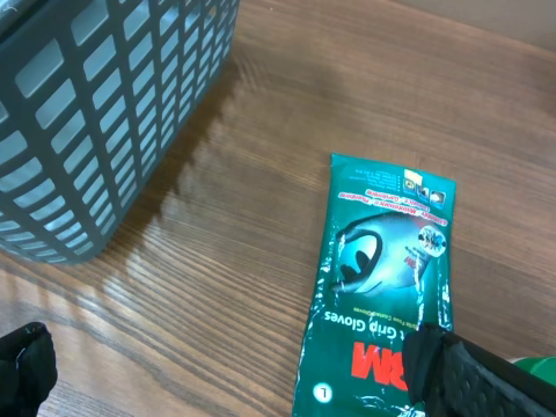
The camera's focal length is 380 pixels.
If this photo were cropped to just its left half, would most of the teal packet at pixel 381,289 survive the crop? No.
Turn this picture through a full turn: is the grey plastic basket at pixel 21,126 then on the right or left of it? Left.
If the camera had to dodge the teal packet at pixel 381,289, which way should it dodge, left or right? Left.
